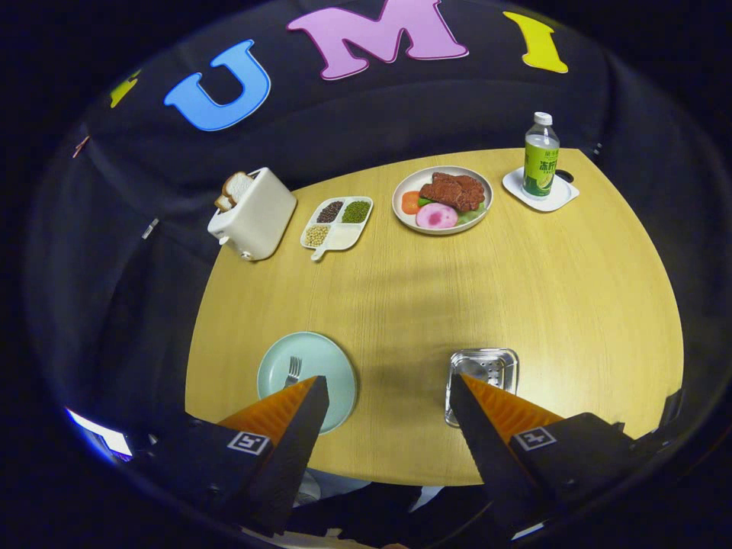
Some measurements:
Input: What's the range from the camera to the counter at <506, 289>?
(1) 1095 millimeters (2) 602 millimeters (3) 1991 millimeters (4) 331 millimeters
Output: (4) 331 millimeters
Input: How far is the fork at <293, 371> from where the picture was taken?
(1) 650 millimeters (2) 392 millimeters
Output: (2) 392 millimeters
Input: closest to cam between the surface at <464, 189> and the surface at <254, 181>?
(1) the surface at <464, 189> (2) the surface at <254, 181>
Output: (1) the surface at <464, 189>
Input: Estimate the camera's range to the surface at <360, 401>.
(1) 493 millimeters (2) 146 millimeters (3) 219 millimeters (4) 329 millimeters
Output: (4) 329 millimeters
Input: The surface at <296, 268> — depth?
(1) 537 millimeters (2) 1049 millimeters (3) 2049 millimeters
Output: (1) 537 millimeters
Input: What is the direct line distance between the fork at <293, 371> and the surface at <547, 322>?
(1) 913 millimeters (2) 416 millimeters (3) 2002 millimeters (4) 190 millimeters
Output: (2) 416 millimeters
Input: I'd like to know which is nearer the camera: the surface at <547, 322> or the surface at <246, 412>.
(1) the surface at <246, 412> (2) the surface at <547, 322>
Output: (1) the surface at <246, 412>
